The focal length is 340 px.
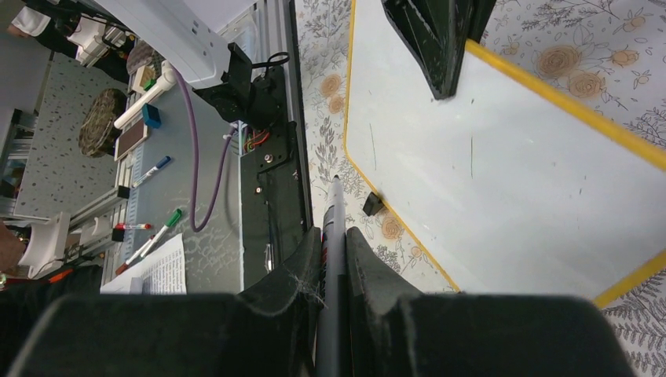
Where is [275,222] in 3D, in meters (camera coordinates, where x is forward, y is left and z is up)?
(0.520, 0.093, -0.046)

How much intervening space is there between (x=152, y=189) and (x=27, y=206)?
1.642m

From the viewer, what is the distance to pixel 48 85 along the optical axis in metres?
2.027

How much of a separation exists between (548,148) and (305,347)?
0.187 meters

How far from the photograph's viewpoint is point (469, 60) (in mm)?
222

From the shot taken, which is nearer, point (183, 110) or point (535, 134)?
point (535, 134)

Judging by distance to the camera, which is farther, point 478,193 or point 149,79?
point 149,79

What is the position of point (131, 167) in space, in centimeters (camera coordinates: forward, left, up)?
(84.0, 50.9, 6.2)

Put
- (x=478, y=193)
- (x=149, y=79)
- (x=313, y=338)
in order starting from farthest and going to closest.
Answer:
(x=149, y=79), (x=478, y=193), (x=313, y=338)

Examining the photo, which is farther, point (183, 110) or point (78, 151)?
point (78, 151)

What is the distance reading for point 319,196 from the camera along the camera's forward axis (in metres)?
0.490

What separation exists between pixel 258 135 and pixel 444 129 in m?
0.389

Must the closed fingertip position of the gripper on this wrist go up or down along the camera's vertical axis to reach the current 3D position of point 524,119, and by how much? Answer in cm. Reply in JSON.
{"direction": "up", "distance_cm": 6.2}

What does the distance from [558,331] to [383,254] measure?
0.388 metres

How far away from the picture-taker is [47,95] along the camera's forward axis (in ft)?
6.610

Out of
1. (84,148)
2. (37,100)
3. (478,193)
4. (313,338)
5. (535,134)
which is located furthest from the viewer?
(37,100)

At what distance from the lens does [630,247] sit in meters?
0.171

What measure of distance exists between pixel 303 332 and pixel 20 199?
240.5 cm

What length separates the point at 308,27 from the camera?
1.986 ft

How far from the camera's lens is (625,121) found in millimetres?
313

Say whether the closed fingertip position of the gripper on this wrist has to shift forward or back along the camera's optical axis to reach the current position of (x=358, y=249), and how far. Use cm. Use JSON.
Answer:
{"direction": "back", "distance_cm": 3.5}

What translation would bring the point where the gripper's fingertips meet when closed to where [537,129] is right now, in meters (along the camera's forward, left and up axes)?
(0.048, -0.119, 0.055)

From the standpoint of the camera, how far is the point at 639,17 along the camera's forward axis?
32.9 cm

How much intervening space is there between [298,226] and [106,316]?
0.466m

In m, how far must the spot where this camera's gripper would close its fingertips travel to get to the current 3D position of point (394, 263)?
0.270

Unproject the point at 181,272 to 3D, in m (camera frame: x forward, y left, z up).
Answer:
(0.613, 0.279, -0.146)

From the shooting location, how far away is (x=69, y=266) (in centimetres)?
88.4
